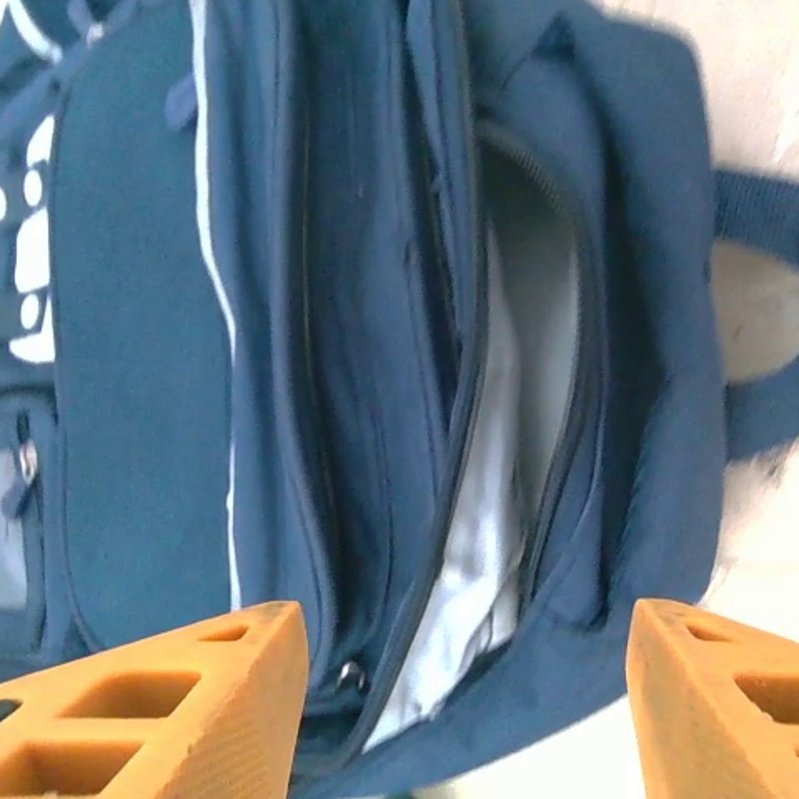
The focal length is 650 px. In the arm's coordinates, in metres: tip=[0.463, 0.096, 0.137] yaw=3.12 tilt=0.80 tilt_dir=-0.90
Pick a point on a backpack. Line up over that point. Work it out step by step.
Backpack: pixel (325, 315)
Going straight down, the gripper lands at: (626, 587)
Error right in the picture: about -0.079 m
Error up in the picture: about 0.069 m
Picture right, in the arm's axes = (cos(yaw), sin(yaw)) = (cos(3.12), sin(3.12)) = (-1.000, 0.022)
Picture up, in the arm's axes = (-sin(yaw), cos(yaw)) = (-0.022, -1.000)
Move = error right * picture right + error up * picture up = -0.079 * (-1.000, 0.022) + 0.069 * (-0.022, -1.000) = (0.077, -0.071) m
Target = tip + move = (0.463, 0.096) + (0.077, -0.071) = (0.540, 0.025) m
Distance to move = sqrt(0.077^2 + (-0.071)^2) = 0.105 m
Already lined up (within 0.02 m)? 0.105 >= 0.02, so no
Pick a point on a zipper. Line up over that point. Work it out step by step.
Zipper: pixel (495, 133)
Going straight down, the gripper lands at: (626, 587)
Error right in the picture: about -0.017 m
Error up in the picture: about 0.101 m
Picture right, in the arm's axes = (cos(yaw), sin(yaw)) = (cos(3.12), sin(3.12)) = (-1.000, 0.022)
Picture up, in the arm's axes = (-sin(yaw), cos(yaw)) = (-0.022, -1.000)
Move = error right * picture right + error up * picture up = -0.017 * (-1.000, 0.022) + 0.101 * (-0.022, -1.000) = (0.015, -0.101) m
Target = tip + move = (0.463, 0.096) + (0.015, -0.101) = (0.478, -0.005) m
Distance to move = sqrt(0.015^2 + (-0.101)^2) = 0.102 m
Already lined up (within 0.02 m)? 0.102 >= 0.02, so no
